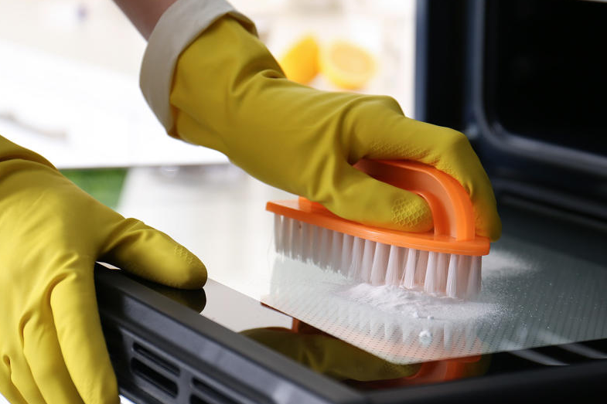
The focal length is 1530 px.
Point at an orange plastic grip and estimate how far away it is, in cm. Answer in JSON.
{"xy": [424, 187], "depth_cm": 90.0}
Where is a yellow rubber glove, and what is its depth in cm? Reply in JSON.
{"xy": [313, 134], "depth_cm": 94.4}
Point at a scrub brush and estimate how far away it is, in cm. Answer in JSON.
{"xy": [387, 246], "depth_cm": 90.7}
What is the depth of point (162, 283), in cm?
84.6
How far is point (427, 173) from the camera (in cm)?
89.8
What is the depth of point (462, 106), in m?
1.273
